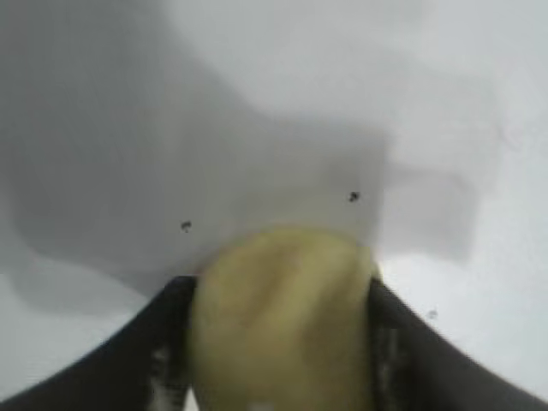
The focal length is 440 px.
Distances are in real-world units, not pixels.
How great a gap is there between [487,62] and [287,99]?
0.172ft

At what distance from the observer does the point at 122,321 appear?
0.428 ft

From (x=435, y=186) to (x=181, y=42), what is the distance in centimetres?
7.8

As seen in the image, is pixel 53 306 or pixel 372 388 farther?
pixel 53 306

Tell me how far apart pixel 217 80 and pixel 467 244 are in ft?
0.27

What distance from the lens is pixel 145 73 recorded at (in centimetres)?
11.4

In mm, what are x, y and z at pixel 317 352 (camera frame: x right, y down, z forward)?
(9, 37, 103)

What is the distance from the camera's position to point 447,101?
0.12 metres

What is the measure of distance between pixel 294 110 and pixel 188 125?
2.9cm

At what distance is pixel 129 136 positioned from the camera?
0.387 ft

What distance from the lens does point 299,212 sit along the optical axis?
0.404 ft

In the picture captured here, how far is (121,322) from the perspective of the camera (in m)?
0.13

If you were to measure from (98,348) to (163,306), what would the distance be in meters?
0.02

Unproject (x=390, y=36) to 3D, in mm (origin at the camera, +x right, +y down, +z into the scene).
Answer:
(29, -41, 113)

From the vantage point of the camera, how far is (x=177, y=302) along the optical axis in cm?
10.0

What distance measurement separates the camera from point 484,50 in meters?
0.11

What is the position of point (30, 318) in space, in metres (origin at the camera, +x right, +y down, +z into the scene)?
(-0.072, 0.036, 0.130)

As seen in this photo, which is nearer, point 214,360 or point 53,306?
point 214,360

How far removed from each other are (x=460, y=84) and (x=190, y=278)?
3.42 inches

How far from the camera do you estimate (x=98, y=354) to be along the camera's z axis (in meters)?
0.08
